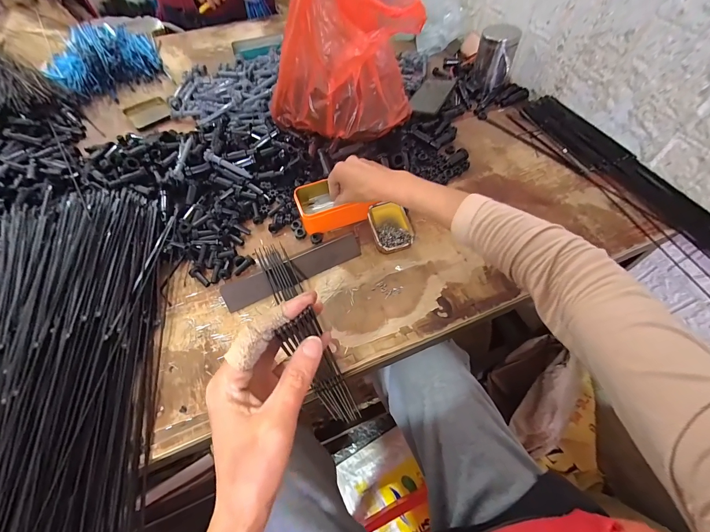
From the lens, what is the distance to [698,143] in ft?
1.526

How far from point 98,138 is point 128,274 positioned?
0.450m

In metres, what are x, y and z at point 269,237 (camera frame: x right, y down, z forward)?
(-0.145, -0.048, 0.547)

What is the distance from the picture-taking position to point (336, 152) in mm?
578

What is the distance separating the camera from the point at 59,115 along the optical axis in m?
0.724

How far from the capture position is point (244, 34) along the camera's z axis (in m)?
0.960

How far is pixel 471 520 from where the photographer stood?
0.426 meters

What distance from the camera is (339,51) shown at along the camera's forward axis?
1.598ft

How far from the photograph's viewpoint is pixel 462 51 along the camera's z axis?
2.633 feet

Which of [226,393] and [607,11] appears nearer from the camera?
[226,393]

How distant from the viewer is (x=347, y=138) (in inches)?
23.40

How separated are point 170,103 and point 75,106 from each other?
22.6 cm

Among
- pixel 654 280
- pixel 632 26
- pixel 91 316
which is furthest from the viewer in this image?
pixel 654 280

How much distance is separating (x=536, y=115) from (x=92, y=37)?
3.545 feet

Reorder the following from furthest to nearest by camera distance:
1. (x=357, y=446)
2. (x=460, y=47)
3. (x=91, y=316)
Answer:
1. (x=357, y=446)
2. (x=460, y=47)
3. (x=91, y=316)

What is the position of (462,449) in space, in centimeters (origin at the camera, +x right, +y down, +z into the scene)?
(14.8, 25.3, 44.4)

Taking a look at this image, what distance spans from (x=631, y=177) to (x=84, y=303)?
86.1cm

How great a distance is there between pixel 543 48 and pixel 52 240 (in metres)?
0.921

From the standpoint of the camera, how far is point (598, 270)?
307 millimetres

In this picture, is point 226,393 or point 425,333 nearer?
point 226,393

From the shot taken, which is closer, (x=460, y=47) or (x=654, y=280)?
(x=654, y=280)

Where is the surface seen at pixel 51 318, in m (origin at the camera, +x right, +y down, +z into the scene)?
(-0.392, 0.067, 0.416)

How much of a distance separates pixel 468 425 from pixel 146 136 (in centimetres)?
83.6
